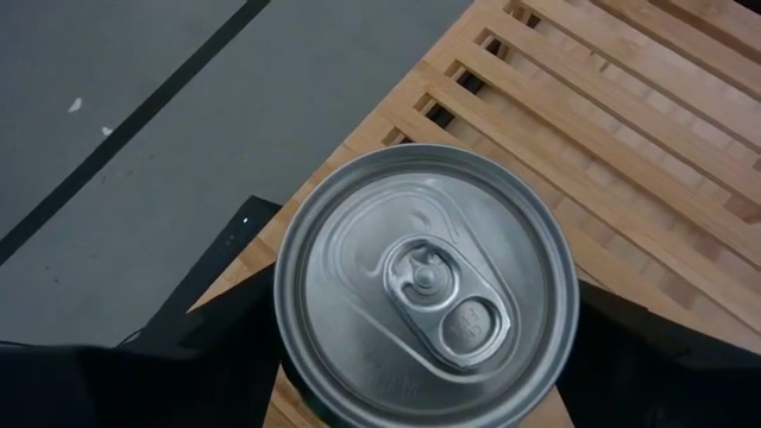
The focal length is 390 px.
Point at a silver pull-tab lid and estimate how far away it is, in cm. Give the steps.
Position in the image: (445, 297)
Endpoints: (397, 244), (492, 354)
Size in the image = sqrt((492 - 397)**2 + (354 - 244)**2) = 145 px
True size ~ 2.5 cm
Distance = focal length * true size / size in the image = 390 * 2.5 / 145 = 6.7 cm
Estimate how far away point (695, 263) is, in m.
0.183
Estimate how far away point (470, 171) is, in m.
0.077
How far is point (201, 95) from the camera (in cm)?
134.1
